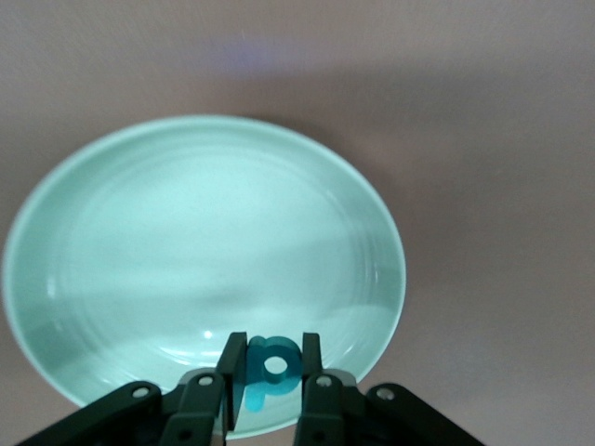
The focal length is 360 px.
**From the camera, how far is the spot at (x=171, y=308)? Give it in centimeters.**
roughly 20.5 centimeters

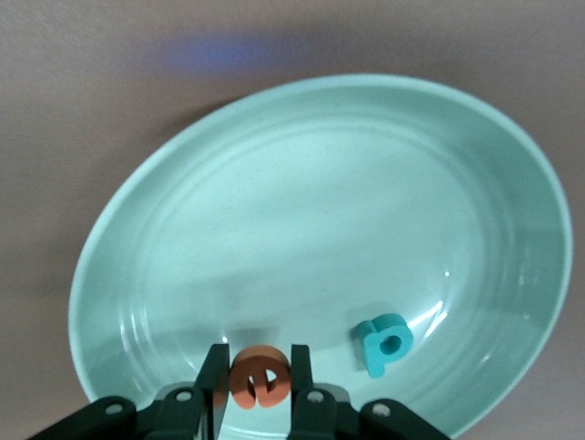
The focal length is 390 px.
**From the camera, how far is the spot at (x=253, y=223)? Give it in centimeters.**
roughly 14.9 centimeters

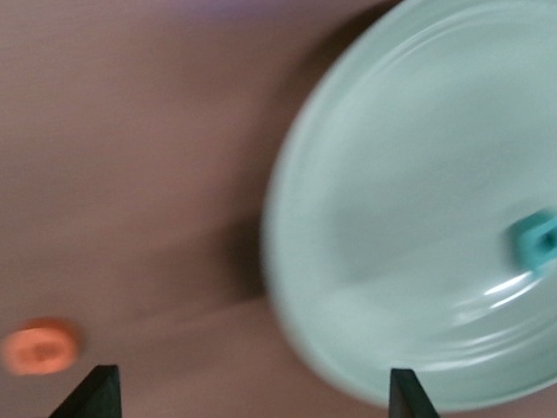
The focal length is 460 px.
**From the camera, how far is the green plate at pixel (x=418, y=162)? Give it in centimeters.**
roughly 18.8 centimeters

